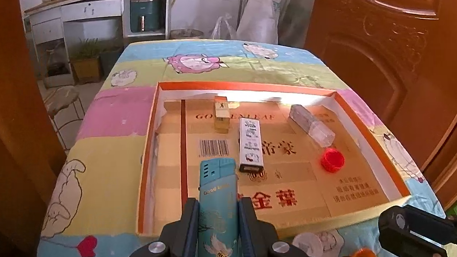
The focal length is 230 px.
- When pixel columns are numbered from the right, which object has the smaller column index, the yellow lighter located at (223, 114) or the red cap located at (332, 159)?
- the red cap
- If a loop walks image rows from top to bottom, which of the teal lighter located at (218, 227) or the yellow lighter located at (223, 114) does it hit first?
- the yellow lighter
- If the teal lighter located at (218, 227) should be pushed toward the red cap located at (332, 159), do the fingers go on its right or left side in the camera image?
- left
